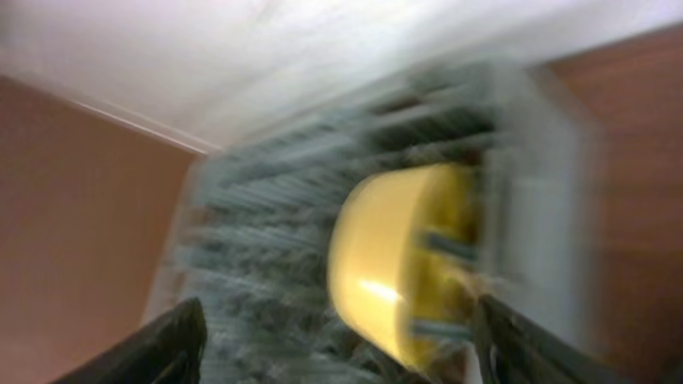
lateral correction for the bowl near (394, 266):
Right
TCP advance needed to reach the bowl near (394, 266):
2.5 in
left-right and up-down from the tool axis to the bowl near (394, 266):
Right 1.0 in, then down 1.3 in
